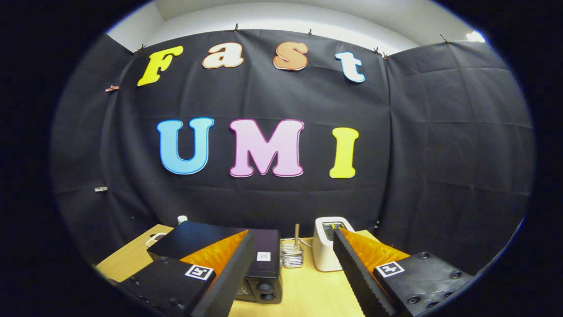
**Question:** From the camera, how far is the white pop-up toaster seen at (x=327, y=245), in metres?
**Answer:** 0.397

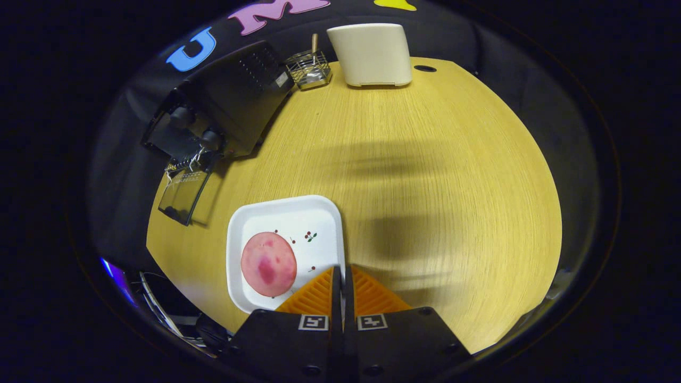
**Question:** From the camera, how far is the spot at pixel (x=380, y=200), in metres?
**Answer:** 0.172

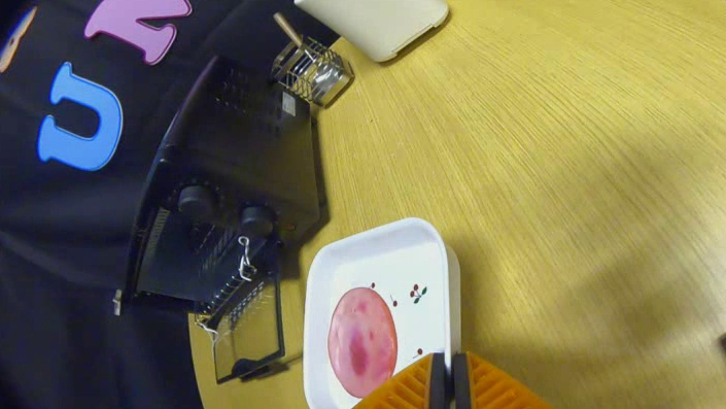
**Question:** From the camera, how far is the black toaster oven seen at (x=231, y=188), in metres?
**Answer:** 0.296

